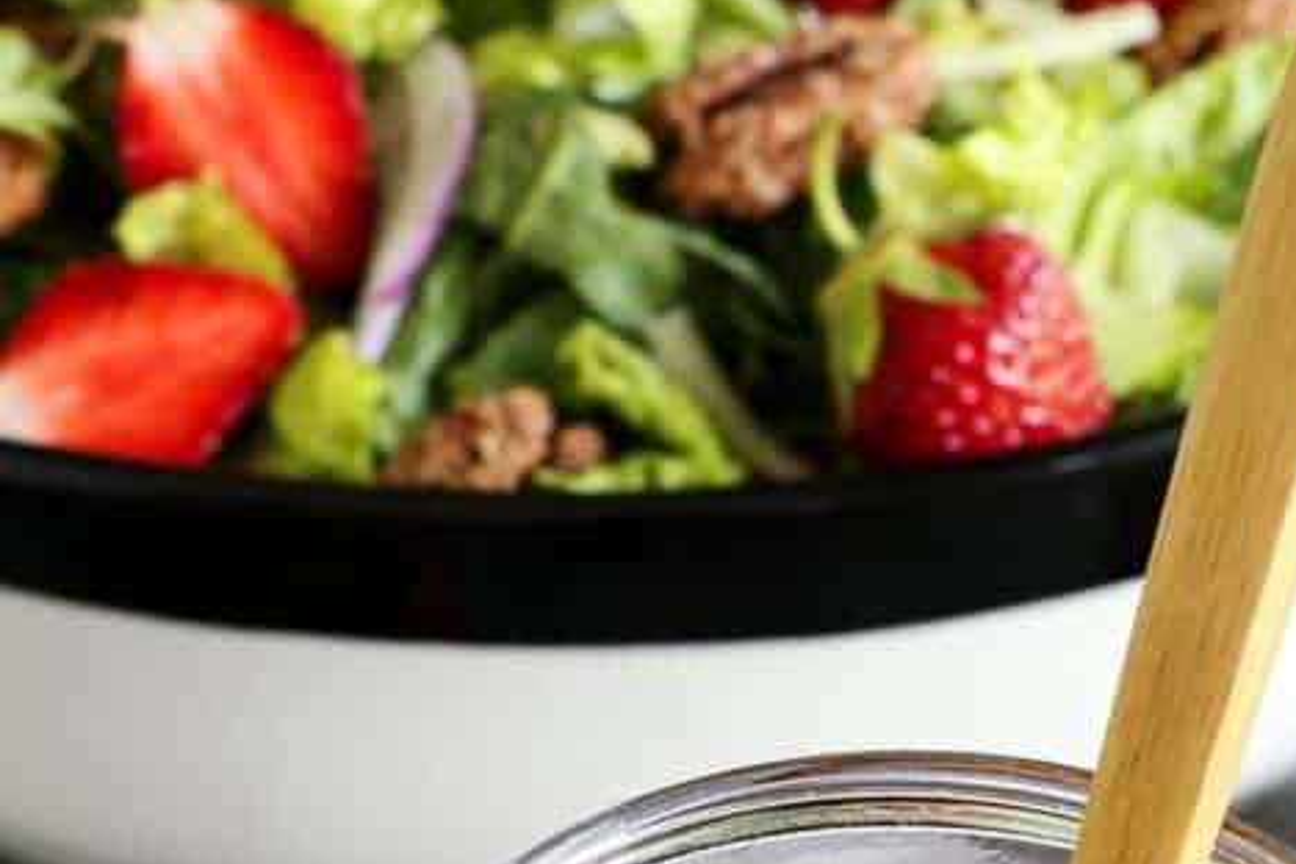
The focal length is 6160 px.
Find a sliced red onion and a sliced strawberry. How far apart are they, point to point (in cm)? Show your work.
Sliced red onion: at (414, 184), depth ≈ 63.3 cm
Sliced strawberry: at (253, 126), depth ≈ 63.1 cm
Gap across the image ≈ 1.7 cm
Depth gap = 63.3 − 63.1 = 0.2 cm
Straight-line distance = √(gap across the image² + depth gap²) = √(1.7² + 0.2²) = 1.7 cm
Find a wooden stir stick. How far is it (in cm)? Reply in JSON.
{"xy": [1242, 524], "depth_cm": 42.6}
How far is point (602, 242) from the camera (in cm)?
62.2
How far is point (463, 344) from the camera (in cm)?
63.4
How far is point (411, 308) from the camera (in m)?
0.630
